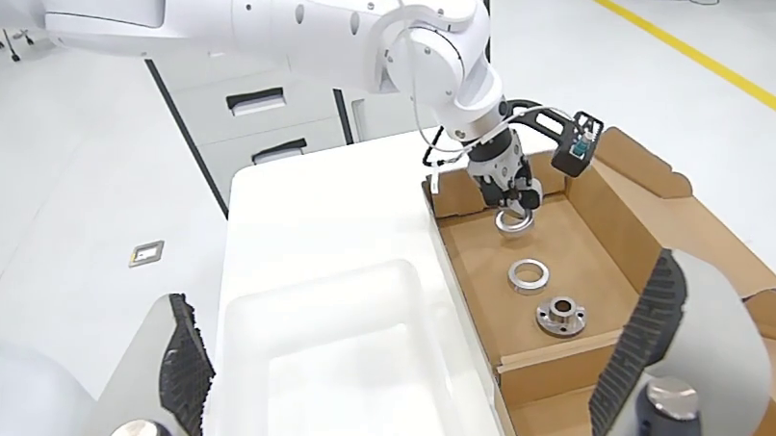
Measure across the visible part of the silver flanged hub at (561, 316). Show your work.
Physical size ≈ 5.6 cm
Edge pixels: (536, 316), (585, 316)
Size in the image = 585 − 536 = 49 px
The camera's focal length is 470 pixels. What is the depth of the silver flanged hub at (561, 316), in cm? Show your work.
Distance from the camera = focal length × physical size / size in the image = 470 × 5.6 / 49 = 53.7 cm
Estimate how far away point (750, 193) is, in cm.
166.7
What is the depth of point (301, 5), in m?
0.398
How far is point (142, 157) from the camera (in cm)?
228.7
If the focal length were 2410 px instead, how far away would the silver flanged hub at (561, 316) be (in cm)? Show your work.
Distance from the camera = focal length × physical size / size in the image = 2410 × 5.6 / 49 = 275.4 cm
